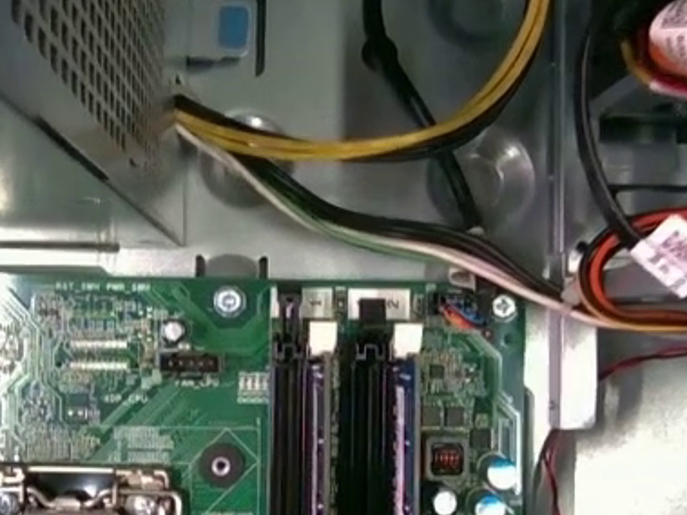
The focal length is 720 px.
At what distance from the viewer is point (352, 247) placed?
0.198 metres

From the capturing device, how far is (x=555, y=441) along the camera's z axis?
20.1 centimetres

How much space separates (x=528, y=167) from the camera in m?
0.208

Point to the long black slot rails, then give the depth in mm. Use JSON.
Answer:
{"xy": [301, 452], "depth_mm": 172}

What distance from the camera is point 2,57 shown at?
0.215 feet

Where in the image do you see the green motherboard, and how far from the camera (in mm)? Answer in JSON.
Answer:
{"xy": [122, 363], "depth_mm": 184}

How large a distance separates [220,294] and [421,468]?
0.069 m

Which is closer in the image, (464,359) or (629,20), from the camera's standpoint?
(629,20)

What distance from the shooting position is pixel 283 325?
179mm

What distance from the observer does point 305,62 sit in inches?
8.13

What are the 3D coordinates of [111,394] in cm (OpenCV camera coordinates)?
(-6.1, 3.6, 18.2)

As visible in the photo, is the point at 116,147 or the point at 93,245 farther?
the point at 93,245

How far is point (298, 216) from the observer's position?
18.6cm

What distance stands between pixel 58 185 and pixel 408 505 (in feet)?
0.368

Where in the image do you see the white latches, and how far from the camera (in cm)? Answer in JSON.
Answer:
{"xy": [323, 336], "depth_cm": 17.0}

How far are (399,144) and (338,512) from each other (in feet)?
0.290

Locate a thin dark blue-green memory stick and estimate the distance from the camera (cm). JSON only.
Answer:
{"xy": [401, 452], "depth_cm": 17.3}

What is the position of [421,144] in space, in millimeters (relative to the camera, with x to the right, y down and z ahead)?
(17, -25, 168)

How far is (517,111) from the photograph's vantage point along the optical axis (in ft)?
0.686

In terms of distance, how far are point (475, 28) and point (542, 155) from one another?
4.1 cm

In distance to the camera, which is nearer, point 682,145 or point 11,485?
point 11,485
